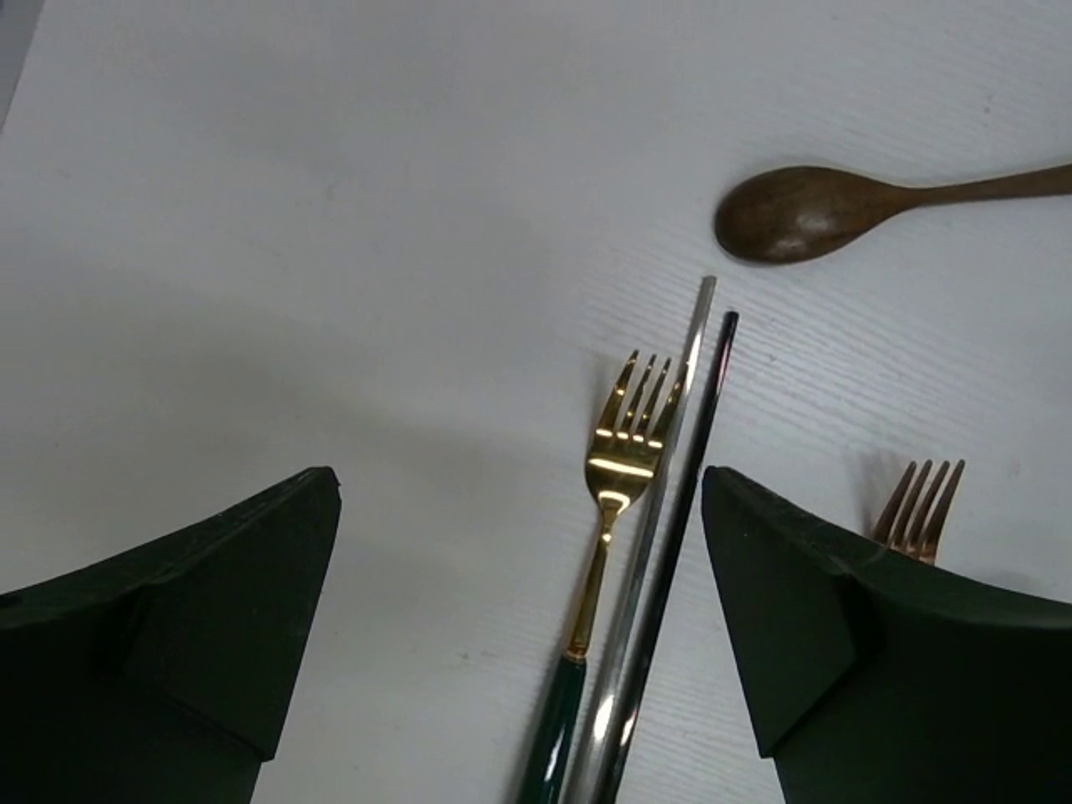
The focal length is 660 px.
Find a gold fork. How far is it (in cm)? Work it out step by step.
Position in the image: (910, 535)
Endpoints: (891, 494), (947, 512)
Apparent size = √((947 - 891)² + (512 - 494)²) = 59 px
Physical size ≈ 2.1 cm
Depth = focal length · physical size / apparent size = 660 · 2.1 / 59 = 23.5 cm
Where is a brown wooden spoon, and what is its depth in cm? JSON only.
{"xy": [783, 216], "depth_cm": 21.9}
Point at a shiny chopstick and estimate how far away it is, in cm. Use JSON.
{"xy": [623, 724], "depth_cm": 23.6}
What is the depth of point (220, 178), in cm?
21.5
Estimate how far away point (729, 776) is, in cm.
24.2
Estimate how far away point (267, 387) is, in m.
0.220
